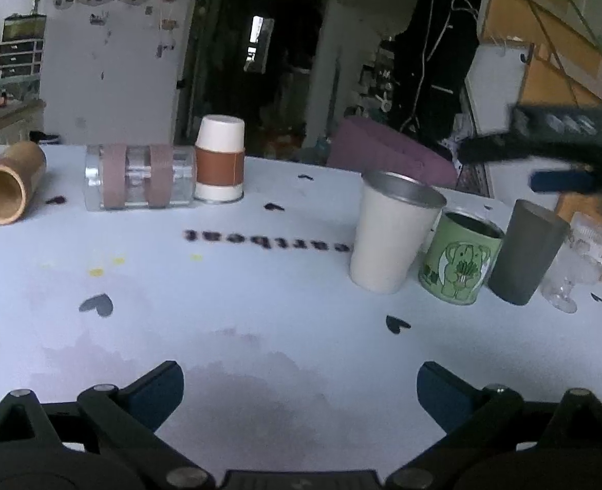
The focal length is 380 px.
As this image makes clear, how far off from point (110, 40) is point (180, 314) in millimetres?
2760

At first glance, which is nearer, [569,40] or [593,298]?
[593,298]

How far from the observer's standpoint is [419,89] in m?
1.172

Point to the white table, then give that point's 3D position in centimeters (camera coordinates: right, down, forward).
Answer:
(199, 303), at (-8.0, 4.5, 29.3)

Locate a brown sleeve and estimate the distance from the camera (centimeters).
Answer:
[219, 166], 45.7 centimeters

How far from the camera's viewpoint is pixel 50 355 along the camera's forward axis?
20.6cm

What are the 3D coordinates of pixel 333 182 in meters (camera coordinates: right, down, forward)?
(0.055, -0.107, 0.649)

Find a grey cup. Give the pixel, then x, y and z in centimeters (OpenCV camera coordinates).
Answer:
[525,259], at (24.8, 1.2, 37.4)

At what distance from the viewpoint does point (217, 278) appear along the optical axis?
1.076 feet

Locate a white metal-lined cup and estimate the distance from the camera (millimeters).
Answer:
(391, 236), 325 millimeters

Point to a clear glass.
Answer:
(579, 256)

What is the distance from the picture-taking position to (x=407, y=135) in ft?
4.180

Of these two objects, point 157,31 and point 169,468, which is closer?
point 169,468

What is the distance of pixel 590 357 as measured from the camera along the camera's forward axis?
12.82 inches

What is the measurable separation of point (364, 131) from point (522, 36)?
0.661 m

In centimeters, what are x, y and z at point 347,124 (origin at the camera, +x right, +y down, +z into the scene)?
(18.4, -47.7, 145.9)

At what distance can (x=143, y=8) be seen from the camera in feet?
7.091

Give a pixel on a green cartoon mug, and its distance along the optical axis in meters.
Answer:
(461,259), 0.352 meters

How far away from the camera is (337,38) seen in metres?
2.501

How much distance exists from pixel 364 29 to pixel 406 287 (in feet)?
8.329

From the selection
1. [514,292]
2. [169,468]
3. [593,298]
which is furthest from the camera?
[593,298]

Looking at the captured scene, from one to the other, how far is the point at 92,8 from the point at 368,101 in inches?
81.79

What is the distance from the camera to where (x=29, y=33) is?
1.903 metres
